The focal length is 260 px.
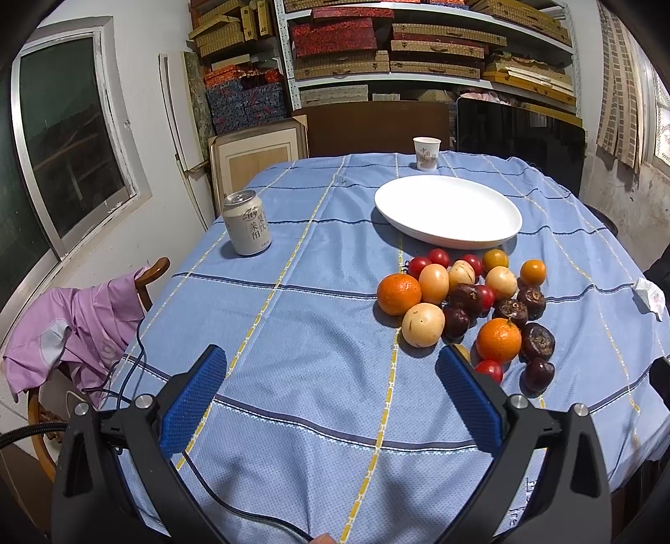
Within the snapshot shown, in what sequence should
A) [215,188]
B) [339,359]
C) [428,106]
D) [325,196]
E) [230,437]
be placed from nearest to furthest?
[230,437] < [339,359] < [325,196] < [428,106] < [215,188]

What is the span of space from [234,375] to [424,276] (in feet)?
0.73

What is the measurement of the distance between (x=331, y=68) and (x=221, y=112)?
2.593ft

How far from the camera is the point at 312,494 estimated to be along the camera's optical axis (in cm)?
13.7

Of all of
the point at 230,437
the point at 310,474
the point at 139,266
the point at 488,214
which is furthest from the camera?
the point at 139,266

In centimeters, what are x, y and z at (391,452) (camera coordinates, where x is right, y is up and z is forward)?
(4.6, -13.6, 16.0)

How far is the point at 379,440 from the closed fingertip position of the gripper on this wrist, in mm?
109

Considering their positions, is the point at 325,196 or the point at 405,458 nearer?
the point at 405,458

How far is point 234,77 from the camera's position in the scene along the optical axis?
1.21 m

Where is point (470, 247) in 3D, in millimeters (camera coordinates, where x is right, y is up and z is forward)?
(184, 38, 304)

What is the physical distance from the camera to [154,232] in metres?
1.14

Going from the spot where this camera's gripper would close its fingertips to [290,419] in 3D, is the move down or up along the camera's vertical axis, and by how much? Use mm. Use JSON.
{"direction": "down", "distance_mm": 85}

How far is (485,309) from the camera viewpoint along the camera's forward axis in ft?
0.79

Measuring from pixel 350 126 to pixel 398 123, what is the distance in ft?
0.89

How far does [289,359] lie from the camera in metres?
0.24

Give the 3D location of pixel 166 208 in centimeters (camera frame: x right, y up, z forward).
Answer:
(-93.2, 38.5, 121.1)

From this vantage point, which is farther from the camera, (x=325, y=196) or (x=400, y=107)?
(x=400, y=107)

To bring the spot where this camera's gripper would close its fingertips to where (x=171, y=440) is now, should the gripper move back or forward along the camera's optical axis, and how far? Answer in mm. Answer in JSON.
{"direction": "back", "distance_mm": 74}

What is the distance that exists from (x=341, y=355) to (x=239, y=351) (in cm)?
10.8

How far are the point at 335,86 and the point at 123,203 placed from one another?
1.33 m

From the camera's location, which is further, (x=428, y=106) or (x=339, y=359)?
(x=428, y=106)

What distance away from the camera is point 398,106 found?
1.18m

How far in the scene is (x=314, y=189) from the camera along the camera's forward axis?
0.56 metres

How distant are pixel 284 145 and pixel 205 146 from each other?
0.57m

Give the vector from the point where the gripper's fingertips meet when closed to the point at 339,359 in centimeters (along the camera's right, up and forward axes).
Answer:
(0.8, -4.5, 10.6)

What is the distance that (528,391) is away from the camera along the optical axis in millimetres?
169

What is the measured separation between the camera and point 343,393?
208mm
